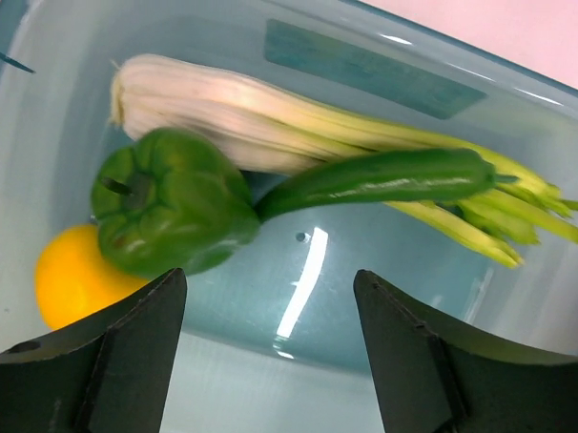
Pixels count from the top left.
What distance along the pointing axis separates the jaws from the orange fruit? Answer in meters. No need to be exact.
0.03 m
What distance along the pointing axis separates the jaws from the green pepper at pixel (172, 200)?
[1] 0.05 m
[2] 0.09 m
1
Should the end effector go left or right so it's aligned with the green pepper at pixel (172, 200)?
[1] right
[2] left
2
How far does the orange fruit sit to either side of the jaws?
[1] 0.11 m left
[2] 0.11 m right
1
